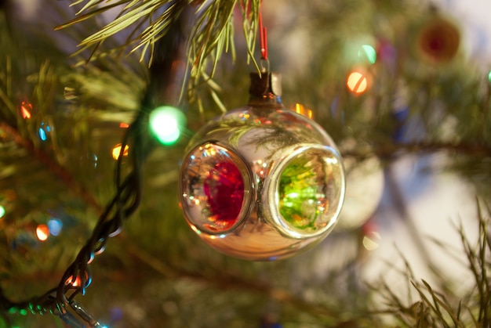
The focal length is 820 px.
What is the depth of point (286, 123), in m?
0.30
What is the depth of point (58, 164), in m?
0.40
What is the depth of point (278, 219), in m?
0.29
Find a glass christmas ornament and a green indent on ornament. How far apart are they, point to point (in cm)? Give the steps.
Glass christmas ornament: at (261, 178), depth ≈ 29.1 cm
Green indent on ornament: at (300, 193), depth ≈ 30.5 cm
Offset in the image plane ≈ 1.6 cm
Depth offset = 30.5 − 29.1 = 1.4 cm
Total distance = √(offset in the image plane² + depth offset²) = √(1.6² + 1.4²) = 2.1 cm
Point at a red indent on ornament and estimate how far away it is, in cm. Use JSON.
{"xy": [224, 194], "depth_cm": 30.2}
